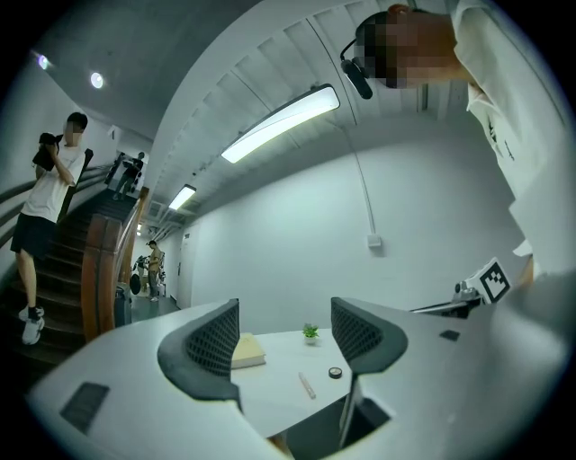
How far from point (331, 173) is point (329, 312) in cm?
125.4

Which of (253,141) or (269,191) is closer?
(253,141)

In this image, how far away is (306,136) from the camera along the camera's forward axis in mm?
1445

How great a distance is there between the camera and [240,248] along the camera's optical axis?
176.7 cm

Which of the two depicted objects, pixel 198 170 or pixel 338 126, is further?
pixel 198 170

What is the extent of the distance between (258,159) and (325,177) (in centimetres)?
111.5

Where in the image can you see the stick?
[306,386]

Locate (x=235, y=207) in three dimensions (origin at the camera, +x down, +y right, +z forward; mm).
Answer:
(-384, -825, 2107)

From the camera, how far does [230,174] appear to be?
218.8 cm

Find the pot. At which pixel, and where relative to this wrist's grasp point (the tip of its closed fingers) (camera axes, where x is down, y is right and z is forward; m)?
[310,340], offset (0.516, 0.120, 0.486)

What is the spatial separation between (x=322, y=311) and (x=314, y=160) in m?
1.522

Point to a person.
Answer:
[49,215]

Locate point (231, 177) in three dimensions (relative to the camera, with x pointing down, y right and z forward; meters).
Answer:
(-0.984, -0.986, 2.267)

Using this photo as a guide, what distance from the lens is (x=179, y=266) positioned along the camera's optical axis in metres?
3.176

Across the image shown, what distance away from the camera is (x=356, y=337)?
72 millimetres

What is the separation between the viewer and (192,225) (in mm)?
3170

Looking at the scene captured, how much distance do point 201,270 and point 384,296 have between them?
281.1 cm

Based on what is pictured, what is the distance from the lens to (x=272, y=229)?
4.992 ft

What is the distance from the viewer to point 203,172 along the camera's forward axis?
6.868 feet

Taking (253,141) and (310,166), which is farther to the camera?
(310,166)
